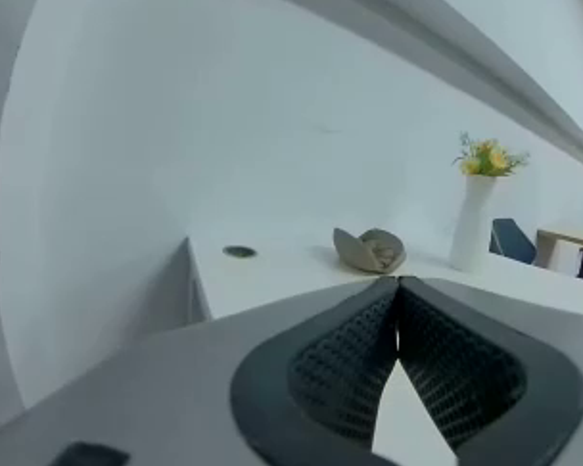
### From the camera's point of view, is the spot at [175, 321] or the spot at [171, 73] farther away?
the spot at [175, 321]

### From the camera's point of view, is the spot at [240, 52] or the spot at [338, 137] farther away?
the spot at [338, 137]

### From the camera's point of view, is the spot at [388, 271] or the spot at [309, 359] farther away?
the spot at [388, 271]

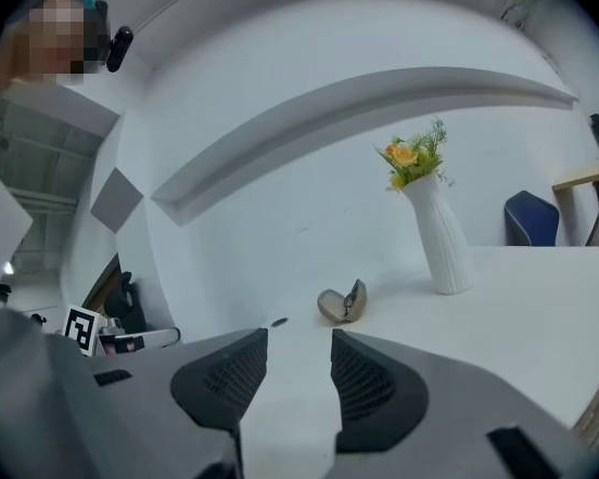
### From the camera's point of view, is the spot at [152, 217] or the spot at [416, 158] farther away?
the spot at [152, 217]

